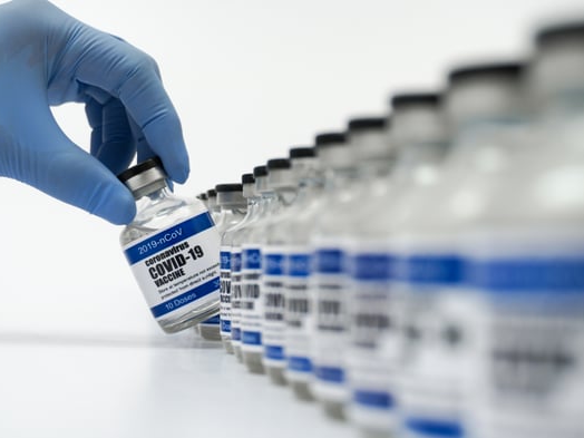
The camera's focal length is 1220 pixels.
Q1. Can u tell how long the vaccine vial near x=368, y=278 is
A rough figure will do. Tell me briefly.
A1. Around 6 centimeters, longest side.

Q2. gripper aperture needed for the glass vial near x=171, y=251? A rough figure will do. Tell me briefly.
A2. Approximately 3 centimeters.

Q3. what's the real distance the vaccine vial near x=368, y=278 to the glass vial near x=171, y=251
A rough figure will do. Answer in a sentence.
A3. I get 19 centimeters.

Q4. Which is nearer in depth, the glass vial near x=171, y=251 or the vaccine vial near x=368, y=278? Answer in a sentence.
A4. It looks like the vaccine vial is nearer.

